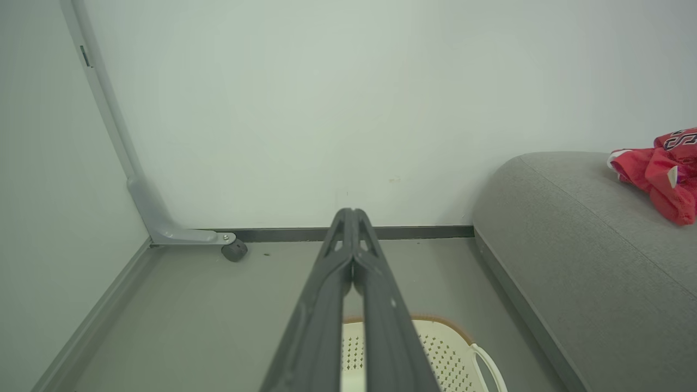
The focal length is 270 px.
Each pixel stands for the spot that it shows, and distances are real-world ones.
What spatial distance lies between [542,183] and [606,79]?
1.130 feet

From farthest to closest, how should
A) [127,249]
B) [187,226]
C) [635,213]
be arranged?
[187,226], [127,249], [635,213]

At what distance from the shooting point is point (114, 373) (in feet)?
1.582

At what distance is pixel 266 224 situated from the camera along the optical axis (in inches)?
30.76

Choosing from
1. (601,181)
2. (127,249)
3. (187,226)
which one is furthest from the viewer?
(187,226)

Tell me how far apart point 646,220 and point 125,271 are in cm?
102.7

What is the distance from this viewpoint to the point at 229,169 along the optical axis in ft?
2.195

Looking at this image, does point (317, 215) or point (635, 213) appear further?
point (317, 215)

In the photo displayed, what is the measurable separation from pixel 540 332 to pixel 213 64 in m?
0.864

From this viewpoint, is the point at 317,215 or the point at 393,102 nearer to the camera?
the point at 393,102

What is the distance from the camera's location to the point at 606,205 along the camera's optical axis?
451 millimetres

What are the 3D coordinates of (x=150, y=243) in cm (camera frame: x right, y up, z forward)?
(-53.2, -9.3, 69.0)

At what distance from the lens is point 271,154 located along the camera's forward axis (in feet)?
2.162

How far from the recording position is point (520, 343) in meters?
0.592

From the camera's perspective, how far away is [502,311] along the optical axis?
0.657 meters

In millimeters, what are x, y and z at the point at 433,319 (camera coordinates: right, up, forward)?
(151, -202, 481)

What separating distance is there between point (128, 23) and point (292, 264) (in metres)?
0.635

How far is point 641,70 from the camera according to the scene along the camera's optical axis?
0.604 m

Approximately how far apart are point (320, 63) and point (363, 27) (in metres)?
0.110

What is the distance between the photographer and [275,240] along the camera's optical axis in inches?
31.91

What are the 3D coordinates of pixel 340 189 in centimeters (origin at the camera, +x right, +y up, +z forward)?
(-2.7, 5.2, 73.5)

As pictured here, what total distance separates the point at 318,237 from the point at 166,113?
50.0cm

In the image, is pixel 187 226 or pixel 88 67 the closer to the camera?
pixel 88 67
